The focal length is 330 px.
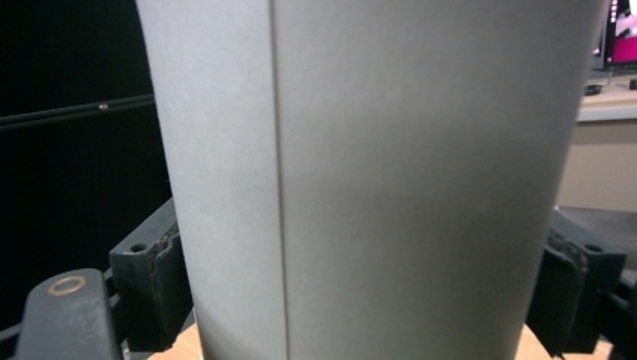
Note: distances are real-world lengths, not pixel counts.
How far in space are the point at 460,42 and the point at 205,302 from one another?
65 millimetres

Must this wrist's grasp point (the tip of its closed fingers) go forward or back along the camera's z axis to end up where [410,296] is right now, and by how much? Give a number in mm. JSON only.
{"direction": "back", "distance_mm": 57}

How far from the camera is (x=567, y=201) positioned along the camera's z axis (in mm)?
1298

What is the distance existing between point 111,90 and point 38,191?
420 millimetres

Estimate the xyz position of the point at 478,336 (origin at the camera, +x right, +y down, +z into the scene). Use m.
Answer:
(0.030, 0.030, 0.061)

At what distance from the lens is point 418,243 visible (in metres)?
0.05

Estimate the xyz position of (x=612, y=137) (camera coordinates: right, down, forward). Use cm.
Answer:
(102.9, -14.9, 113.4)

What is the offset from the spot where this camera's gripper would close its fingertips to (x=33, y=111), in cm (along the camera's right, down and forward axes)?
(-90.4, -22.1, 90.9)

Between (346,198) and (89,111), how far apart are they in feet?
4.50

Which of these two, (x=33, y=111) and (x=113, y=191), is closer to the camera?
(x=33, y=111)

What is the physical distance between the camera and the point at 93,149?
3.865 ft

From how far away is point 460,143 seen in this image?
46 millimetres

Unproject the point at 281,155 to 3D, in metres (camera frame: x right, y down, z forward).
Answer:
(-0.005, -0.004, 0.048)

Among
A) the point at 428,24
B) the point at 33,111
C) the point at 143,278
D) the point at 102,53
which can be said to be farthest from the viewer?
the point at 102,53

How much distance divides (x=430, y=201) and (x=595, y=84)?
1.65 metres

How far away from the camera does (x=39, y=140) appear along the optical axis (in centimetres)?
105.1

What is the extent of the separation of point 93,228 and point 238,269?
1430 millimetres

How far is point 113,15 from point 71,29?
153 mm

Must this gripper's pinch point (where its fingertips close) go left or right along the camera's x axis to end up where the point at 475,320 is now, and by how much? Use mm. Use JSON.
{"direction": "right", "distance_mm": 20}

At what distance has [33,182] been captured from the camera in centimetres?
105.8

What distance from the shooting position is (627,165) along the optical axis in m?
1.14

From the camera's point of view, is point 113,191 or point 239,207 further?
point 113,191

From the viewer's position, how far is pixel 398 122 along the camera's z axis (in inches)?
1.77

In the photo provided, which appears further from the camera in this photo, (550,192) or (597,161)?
(597,161)

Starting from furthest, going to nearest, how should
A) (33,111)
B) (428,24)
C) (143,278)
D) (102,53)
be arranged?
(102,53), (33,111), (143,278), (428,24)

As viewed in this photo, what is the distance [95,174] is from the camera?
3.916 ft

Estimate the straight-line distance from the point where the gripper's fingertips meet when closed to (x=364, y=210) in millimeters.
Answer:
63
